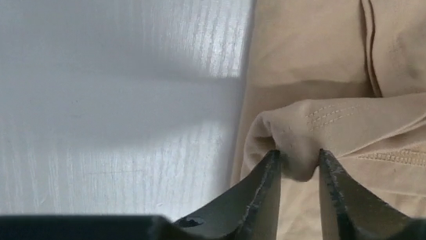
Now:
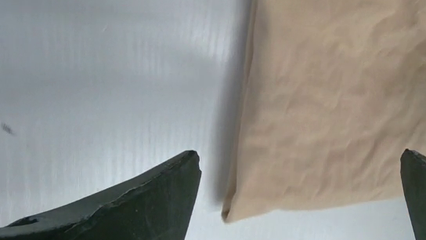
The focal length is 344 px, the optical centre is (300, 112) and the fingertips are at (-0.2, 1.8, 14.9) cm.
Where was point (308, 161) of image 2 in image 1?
out of view
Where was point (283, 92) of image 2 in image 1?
[278, 235]
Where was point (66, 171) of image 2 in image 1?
out of view
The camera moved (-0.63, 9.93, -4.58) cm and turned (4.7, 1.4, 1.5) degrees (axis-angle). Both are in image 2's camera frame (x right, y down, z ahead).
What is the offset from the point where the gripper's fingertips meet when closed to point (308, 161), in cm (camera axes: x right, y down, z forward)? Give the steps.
Match in image 1: out of view, so can't triangulate
Depth ≈ 25.3 cm
Right of the camera = (x - centre x) × depth / focal length = (308 - 300) × 25.3 / 344 = 0.6 cm
Down from the camera = (y - centre y) × depth / focal length = (161 - 112) × 25.3 / 344 = 3.6 cm
Offset = (right, down, depth) - fingertips = (0.6, 3.6, 25.3) - (-0.2, 1.8, 14.9) = (0.8, 1.8, 10.4) cm
Between the fingers? no
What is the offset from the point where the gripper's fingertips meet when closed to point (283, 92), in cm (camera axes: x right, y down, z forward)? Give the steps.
Match in image 1: (278, 235)
Lens distortion: small
Corrected for the turn = (278, 235) rotated by (-4.7, -1.4, -1.5) degrees = (272, 269)
Parallax in y = 269 - 92 = 177 px
Pixels from centre = 269 - 112 = 157 px
Depth = (focal length × move down - pixels from centre × move ahead) / parallax = (344 × 9.93 - 157 × (-4.58)) / 177 = (3415.92 - (-719.06)) / 177 = 4134.98 / 177 = 23.4 cm
Right of the camera = (x - centre x) × depth / focal length = (283 - 300) × 23.4 / 344 = -1.2 cm
Down from the camera = (y - centre y) × depth / focal length = (92 - 112) × 23.4 / 344 = -1.4 cm
Offset = (right, down, depth) - fingertips = (-1.2, -1.4, 23.4) - (-0.2, 1.8, 14.9) = (-1.0, -3.2, 8.5) cm
Between the fingers? no
